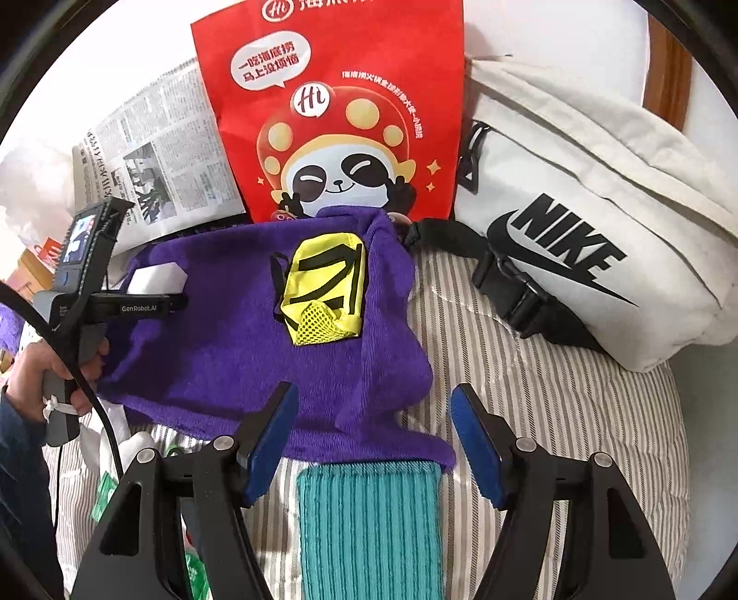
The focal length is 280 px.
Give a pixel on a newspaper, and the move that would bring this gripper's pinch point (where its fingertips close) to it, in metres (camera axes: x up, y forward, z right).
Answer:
(157, 153), offset (0.217, 0.079, -0.245)

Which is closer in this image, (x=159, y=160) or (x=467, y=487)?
(x=467, y=487)

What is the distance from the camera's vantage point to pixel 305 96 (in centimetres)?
18.3

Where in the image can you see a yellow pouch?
[323,286]

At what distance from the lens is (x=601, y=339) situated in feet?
0.618

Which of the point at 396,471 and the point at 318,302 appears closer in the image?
the point at 396,471

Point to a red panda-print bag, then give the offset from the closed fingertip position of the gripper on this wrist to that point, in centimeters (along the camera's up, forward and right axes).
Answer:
(332, 116), offset (20.5, 6.8, -3.7)

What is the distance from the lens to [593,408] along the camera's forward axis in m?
0.172

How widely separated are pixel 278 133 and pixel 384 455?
0.892 feet

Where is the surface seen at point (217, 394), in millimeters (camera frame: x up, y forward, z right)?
(-67, 204, -131)

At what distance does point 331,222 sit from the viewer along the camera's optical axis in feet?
0.866

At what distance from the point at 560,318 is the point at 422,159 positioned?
7.15 inches

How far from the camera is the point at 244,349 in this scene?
0.746ft

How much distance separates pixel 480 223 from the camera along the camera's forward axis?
0.240m

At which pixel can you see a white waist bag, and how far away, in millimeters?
[600,222], 149 millimeters

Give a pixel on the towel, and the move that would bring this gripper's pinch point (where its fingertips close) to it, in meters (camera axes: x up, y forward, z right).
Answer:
(208,351), offset (0.002, 0.100, -0.156)

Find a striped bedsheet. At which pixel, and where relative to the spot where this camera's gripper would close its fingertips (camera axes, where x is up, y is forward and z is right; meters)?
(531, 406), offset (-0.034, 0.054, 0.117)

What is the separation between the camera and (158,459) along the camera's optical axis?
61 mm

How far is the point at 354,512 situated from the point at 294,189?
0.277m

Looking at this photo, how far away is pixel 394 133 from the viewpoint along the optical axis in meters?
0.207

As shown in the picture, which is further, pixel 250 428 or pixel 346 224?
pixel 346 224

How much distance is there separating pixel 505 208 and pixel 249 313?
24.6cm

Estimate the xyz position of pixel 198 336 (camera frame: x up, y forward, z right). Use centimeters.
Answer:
(-2.2, 24.0, -17.4)
